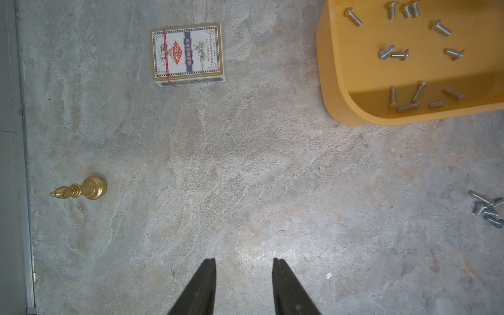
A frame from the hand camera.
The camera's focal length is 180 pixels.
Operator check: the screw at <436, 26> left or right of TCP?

Right

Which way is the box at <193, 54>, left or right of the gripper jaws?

Left

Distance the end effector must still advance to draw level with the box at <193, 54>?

About 183 millimetres

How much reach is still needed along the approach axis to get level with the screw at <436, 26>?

About 199 millimetres

